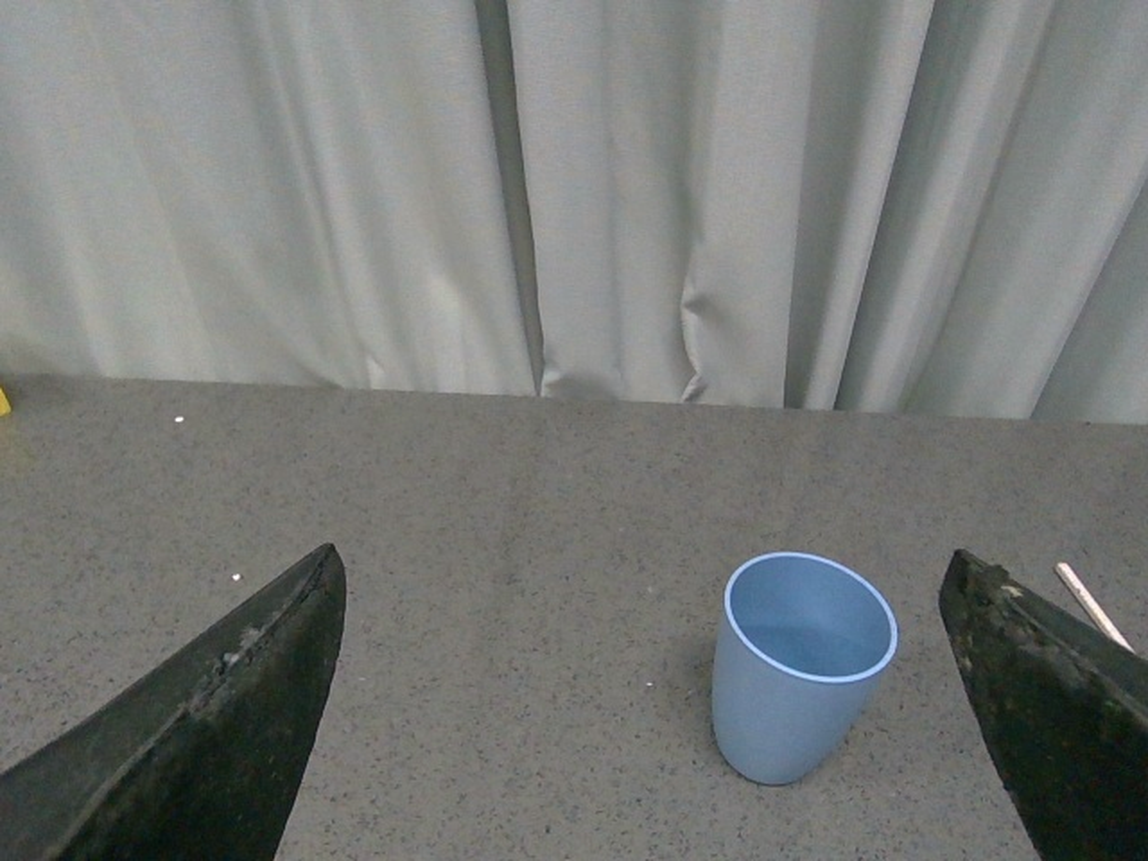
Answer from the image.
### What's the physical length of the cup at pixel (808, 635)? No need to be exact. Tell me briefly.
around 0.12 m

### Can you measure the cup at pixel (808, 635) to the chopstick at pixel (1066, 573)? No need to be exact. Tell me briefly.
That's roughly 0.28 m.

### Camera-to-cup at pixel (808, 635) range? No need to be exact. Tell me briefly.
I'd estimate 0.38 m.

